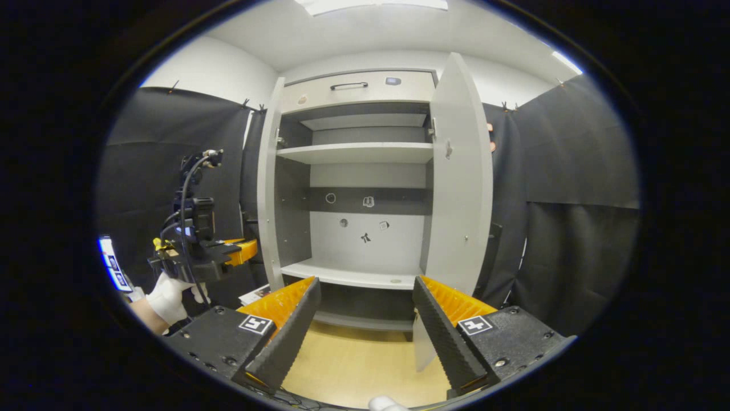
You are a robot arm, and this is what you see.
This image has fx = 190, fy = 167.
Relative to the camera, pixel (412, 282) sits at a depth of 20.8 in.
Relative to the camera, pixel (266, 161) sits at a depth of 17.8 in.
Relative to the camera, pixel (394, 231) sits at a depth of 31.4 in.
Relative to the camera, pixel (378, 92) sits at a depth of 16.7 in.
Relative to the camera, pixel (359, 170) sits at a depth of 30.8 in.
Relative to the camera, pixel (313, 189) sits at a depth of 32.1 in.
